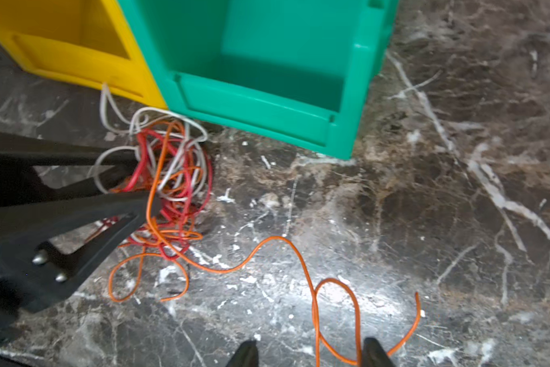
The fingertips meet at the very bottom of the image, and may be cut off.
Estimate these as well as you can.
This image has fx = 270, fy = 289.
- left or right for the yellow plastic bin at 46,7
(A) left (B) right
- (A) left
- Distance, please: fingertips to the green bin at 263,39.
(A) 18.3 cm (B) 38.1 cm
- (A) 18.3 cm
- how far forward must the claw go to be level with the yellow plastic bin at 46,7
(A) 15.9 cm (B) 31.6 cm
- (A) 15.9 cm
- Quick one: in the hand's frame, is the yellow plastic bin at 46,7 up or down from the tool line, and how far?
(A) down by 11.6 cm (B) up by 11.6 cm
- (B) up by 11.6 cm
